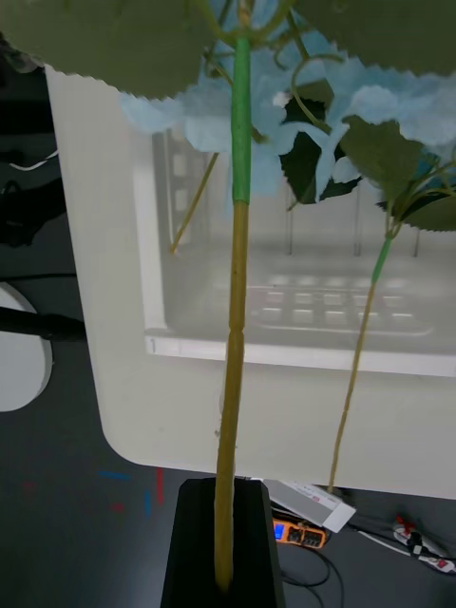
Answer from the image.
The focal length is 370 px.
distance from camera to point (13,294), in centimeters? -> It's about 123.2 cm away.
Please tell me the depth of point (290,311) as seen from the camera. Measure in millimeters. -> Approximately 302 mm.
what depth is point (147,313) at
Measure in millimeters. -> Depth: 270 mm.
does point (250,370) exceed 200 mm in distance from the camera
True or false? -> True
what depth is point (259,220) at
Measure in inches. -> Maybe 13.2 in.
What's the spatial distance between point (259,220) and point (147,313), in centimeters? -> Somewhere around 13.7 cm.
